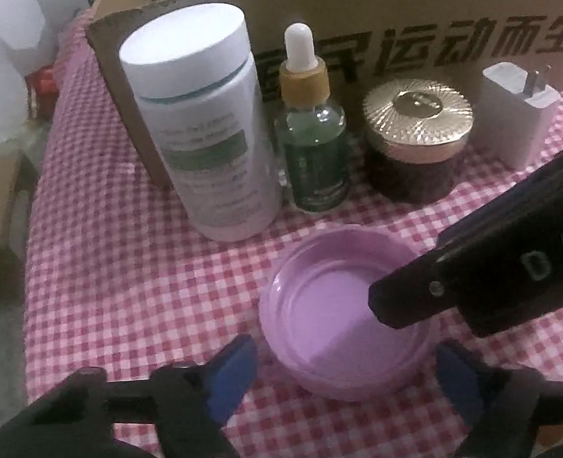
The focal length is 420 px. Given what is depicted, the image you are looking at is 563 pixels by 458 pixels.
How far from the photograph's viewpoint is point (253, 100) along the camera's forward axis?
0.170 meters

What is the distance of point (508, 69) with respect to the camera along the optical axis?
8.01 inches

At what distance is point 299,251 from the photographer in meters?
0.181

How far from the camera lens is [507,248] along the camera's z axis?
0.086 metres

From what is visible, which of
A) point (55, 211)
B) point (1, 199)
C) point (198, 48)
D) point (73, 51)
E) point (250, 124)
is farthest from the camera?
point (1, 199)

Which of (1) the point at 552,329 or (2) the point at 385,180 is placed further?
(2) the point at 385,180

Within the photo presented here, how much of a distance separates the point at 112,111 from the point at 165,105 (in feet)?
0.623

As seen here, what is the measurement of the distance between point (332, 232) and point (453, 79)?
134 millimetres

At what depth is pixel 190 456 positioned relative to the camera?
6.4cm

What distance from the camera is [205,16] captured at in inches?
6.14

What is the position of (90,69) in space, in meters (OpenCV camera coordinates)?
(-0.189, -0.153, 0.364)

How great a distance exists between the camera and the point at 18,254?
739 millimetres

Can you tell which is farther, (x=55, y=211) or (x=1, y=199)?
(x=1, y=199)

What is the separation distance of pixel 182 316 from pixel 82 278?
0.072 m

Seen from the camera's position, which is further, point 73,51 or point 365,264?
point 73,51

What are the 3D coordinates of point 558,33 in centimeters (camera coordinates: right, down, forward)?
(17.5, -13.2, 21.4)

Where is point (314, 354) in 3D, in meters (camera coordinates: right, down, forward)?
(0.012, 0.049, 0.161)

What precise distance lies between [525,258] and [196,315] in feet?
0.492

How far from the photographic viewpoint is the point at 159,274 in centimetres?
21.2

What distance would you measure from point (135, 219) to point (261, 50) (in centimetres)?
11.6

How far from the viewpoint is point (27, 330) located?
20.8 cm

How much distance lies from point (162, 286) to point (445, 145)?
152 mm

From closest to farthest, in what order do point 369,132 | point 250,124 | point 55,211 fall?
point 250,124 < point 369,132 < point 55,211
